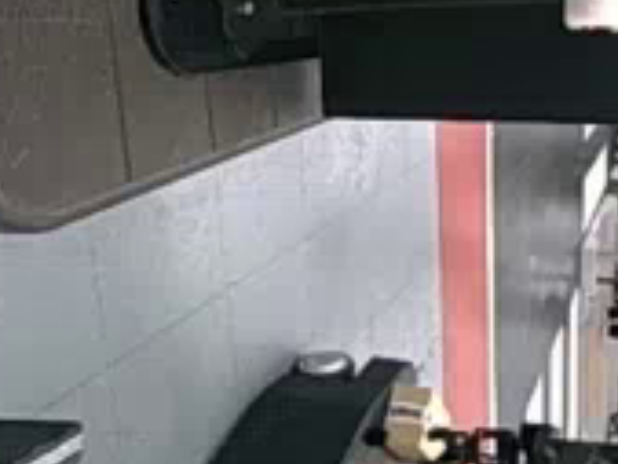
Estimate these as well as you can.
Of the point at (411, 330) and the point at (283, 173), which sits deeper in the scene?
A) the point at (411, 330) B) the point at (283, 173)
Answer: A
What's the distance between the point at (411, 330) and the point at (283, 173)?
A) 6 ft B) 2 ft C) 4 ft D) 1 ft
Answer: C
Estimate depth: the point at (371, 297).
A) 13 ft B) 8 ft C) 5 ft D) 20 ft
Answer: B
